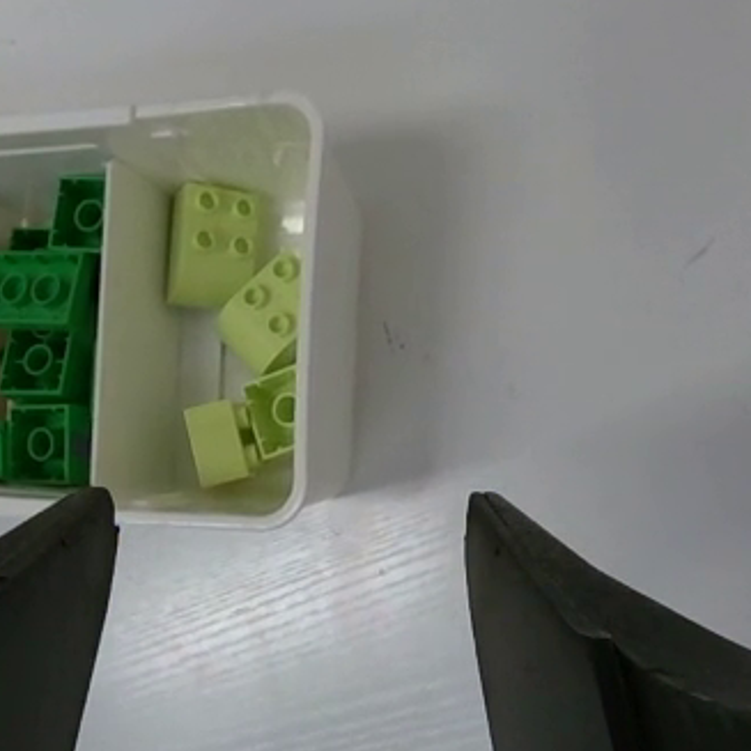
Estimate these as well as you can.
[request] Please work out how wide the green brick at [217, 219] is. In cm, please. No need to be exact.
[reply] About 4cm
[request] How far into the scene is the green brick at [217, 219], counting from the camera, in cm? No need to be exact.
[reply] About 37cm
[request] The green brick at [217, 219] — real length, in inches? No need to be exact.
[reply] About 2in
